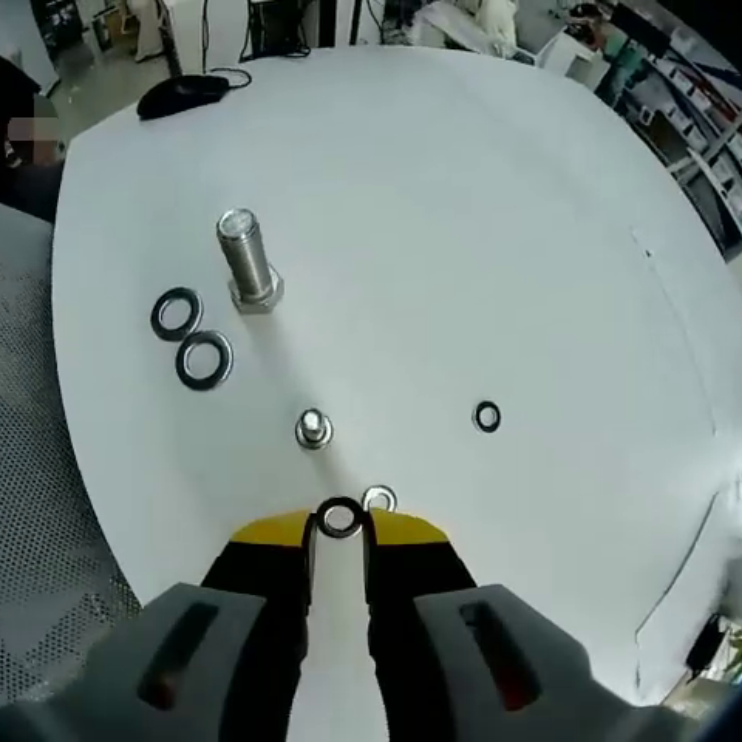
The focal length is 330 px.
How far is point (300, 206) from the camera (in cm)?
21.8
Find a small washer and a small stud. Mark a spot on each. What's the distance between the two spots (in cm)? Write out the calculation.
Small washer: at (337, 517), depth ≈ 12.8 cm
Small stud: at (313, 428), depth ≈ 17.6 cm
Gap in the image plane ≈ 3.2 cm
Depth gap = 17.6 − 12.8 = 4.8 cm
Straight-line distance = √(gap in the image plane² + depth gap²) = √(3.2² + 4.8²) = 5.8 cm
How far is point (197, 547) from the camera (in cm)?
15.7
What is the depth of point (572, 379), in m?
0.19
